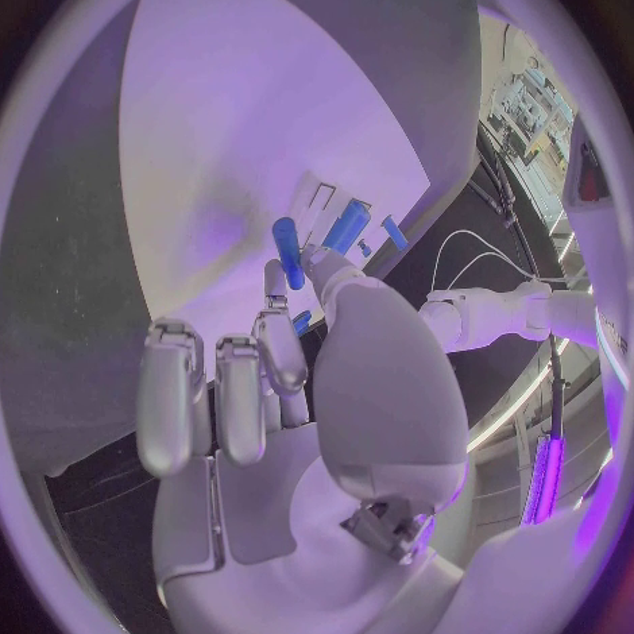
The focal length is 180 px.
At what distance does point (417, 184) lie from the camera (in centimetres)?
23.3

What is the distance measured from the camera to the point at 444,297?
350 millimetres

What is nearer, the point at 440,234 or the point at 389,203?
the point at 389,203

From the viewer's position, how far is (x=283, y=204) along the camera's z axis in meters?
0.121

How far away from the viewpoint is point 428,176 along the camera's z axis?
0.235m

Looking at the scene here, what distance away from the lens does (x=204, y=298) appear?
0.448 ft

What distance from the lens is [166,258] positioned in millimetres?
86

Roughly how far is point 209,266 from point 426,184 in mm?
343

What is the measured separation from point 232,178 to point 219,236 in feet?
0.114

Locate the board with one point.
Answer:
(250, 118)

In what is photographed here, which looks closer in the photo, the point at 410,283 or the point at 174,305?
the point at 174,305

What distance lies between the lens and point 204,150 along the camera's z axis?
61 mm

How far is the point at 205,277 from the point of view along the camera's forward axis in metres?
0.122

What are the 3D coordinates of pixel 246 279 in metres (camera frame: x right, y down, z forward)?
(-0.065, -0.028, 0.159)

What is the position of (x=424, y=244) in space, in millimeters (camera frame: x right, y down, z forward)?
(423, -227, 626)

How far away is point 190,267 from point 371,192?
182mm

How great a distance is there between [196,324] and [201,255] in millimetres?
72

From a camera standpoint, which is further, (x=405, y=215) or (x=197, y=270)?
(x=405, y=215)
